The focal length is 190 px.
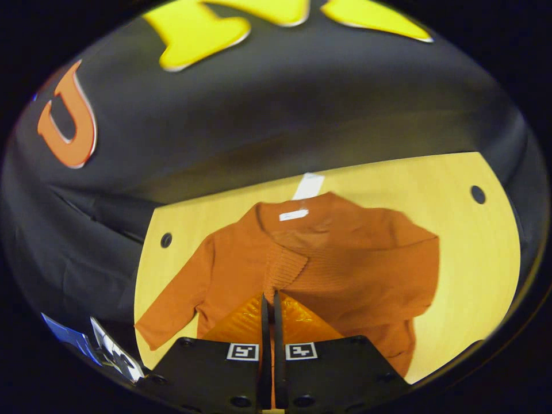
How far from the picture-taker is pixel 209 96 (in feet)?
0.652

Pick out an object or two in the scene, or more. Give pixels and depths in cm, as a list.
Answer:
- white tag [294, 215]: 38.5 cm

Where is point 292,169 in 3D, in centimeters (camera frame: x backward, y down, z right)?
(-42.0, -9.7, 3.9)

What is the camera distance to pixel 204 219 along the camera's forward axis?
0.482 m

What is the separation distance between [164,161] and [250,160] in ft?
0.582

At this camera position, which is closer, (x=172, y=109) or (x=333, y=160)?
(x=172, y=109)

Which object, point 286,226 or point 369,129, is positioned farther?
point 286,226

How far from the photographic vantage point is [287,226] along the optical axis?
378 mm

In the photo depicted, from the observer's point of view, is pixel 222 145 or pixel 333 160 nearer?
pixel 222 145

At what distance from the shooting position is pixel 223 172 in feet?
1.303

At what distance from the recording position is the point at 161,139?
0.252 metres

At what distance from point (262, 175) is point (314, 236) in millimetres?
202

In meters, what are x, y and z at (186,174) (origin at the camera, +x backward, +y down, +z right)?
(-0.371, -0.083, -0.197)

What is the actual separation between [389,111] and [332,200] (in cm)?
22.6

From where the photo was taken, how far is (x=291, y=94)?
20.5 cm

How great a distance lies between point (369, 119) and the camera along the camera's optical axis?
9.77 inches

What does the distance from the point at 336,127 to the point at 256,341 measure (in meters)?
0.329

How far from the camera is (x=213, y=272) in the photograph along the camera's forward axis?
36.2cm
